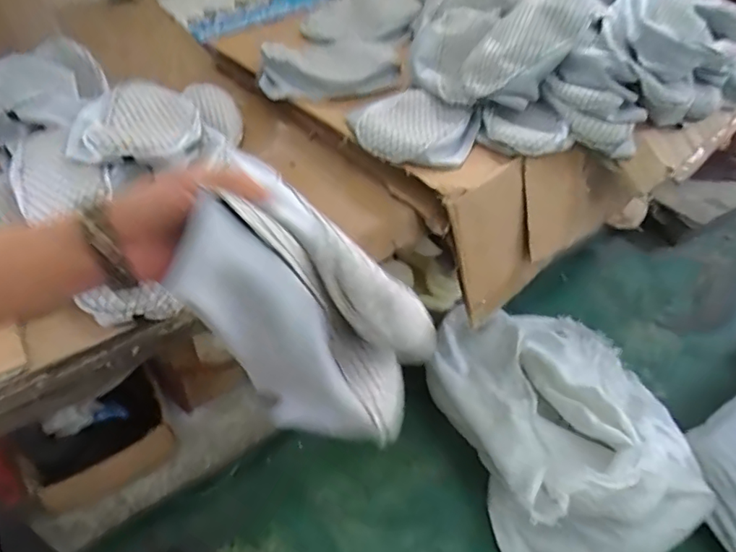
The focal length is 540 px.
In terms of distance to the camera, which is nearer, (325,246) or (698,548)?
(325,246)

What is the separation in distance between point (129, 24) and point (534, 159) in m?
1.196

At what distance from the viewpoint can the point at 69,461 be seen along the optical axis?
115.4 cm

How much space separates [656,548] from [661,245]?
124.0 cm

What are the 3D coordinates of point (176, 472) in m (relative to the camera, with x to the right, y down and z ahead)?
(-0.446, 0.458, 1.251)

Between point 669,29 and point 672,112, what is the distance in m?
0.177

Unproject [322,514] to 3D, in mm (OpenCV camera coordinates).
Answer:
(-112, 593, 1339)

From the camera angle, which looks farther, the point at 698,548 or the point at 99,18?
the point at 99,18

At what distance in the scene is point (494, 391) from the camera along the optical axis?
4.590ft

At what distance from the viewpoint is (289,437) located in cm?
142.4

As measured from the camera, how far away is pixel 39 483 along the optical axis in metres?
1.096

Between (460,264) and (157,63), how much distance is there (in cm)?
101.4

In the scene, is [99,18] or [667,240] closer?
[99,18]

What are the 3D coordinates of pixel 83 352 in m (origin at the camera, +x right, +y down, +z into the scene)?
(-0.424, 0.115, 0.803)

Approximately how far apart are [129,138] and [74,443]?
0.751 metres

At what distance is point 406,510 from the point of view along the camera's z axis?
134.3cm

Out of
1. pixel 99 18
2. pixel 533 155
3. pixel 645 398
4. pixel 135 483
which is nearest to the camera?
pixel 533 155

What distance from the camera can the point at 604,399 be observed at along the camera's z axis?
1266 mm

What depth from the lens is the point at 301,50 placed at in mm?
1405

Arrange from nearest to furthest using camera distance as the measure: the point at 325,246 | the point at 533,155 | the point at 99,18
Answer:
the point at 325,246
the point at 533,155
the point at 99,18

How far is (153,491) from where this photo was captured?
4.052 feet

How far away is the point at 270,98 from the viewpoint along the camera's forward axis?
122.7cm

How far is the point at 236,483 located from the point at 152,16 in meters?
1.341
